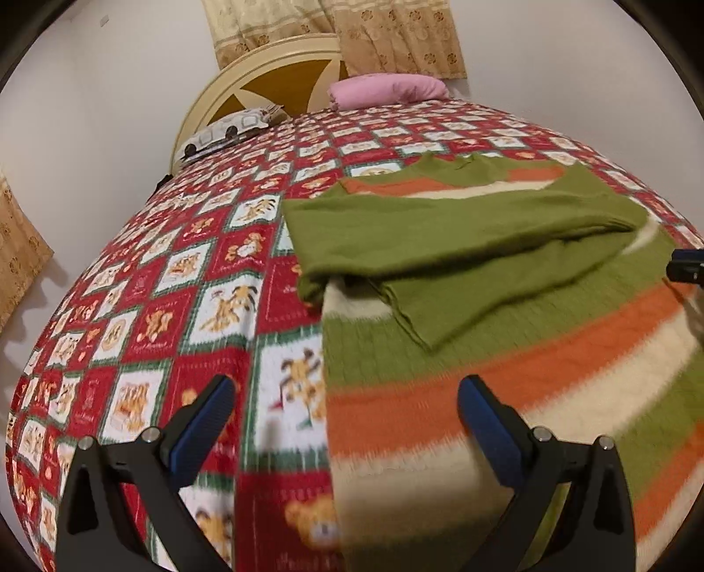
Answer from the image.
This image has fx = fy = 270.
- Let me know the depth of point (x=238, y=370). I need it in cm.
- 17.5 cm
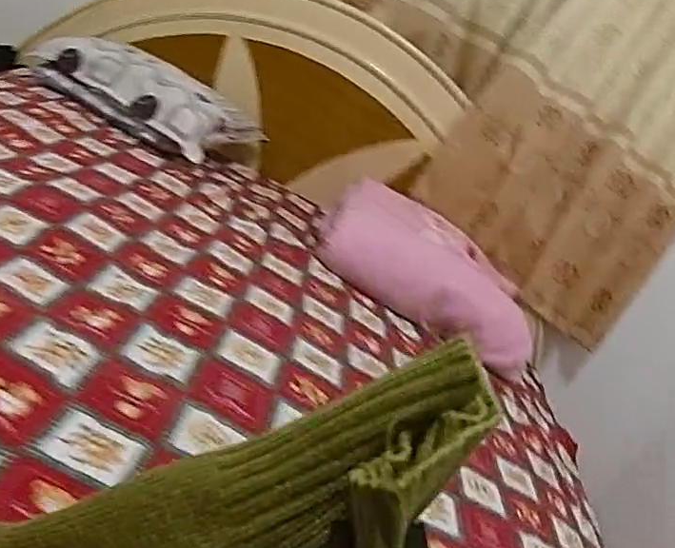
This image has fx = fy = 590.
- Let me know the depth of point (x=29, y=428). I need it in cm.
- 39.1 cm
